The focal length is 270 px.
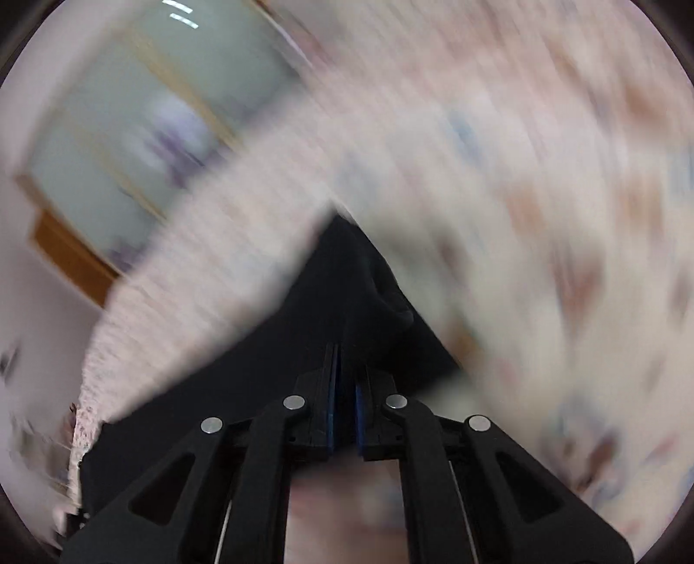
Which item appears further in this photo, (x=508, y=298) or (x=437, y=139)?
(x=437, y=139)

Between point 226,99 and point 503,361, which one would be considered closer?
point 503,361

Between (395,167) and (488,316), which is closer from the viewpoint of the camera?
(488,316)

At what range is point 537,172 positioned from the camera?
0.12 meters

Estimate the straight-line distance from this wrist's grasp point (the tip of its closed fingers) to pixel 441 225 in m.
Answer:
0.09

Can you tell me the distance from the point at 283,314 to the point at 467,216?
0.494 ft

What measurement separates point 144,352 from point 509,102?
24.34 inches

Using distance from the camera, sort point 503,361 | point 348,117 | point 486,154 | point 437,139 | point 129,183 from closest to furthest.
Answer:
1. point 503,361
2. point 486,154
3. point 437,139
4. point 348,117
5. point 129,183

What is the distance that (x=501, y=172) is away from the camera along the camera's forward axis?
13.9 cm

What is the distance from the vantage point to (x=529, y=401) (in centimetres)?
7.9

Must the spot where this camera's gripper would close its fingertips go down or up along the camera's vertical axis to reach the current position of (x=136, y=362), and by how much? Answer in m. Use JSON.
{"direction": "down", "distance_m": 0.114}

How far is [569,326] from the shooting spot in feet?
0.28

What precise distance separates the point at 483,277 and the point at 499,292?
1.3 centimetres

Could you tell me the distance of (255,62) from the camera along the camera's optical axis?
143.5cm

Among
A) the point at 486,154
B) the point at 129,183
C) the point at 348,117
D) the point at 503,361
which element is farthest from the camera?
the point at 129,183

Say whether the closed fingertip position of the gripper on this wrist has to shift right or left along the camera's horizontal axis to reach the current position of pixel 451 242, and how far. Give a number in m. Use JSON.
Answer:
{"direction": "right", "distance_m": 0.058}

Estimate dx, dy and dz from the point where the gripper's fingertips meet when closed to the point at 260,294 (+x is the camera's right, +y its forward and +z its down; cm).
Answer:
(-8.4, 11.7, -2.5)

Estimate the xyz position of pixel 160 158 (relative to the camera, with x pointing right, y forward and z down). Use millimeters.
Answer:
(-1466, 1552, -974)

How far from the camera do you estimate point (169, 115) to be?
139.9 cm

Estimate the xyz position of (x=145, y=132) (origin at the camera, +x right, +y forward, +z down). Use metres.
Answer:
(-1.563, 1.372, -1.165)

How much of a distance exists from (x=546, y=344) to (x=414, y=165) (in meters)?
0.17

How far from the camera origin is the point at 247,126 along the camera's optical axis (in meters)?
1.72

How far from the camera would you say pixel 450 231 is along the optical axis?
146mm

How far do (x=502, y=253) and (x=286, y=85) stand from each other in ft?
7.29

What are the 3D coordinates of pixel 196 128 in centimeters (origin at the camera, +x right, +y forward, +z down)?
(-115.2, 156.1, -118.0)

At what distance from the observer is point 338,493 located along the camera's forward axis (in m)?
0.10

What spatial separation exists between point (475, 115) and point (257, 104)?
2.07 metres
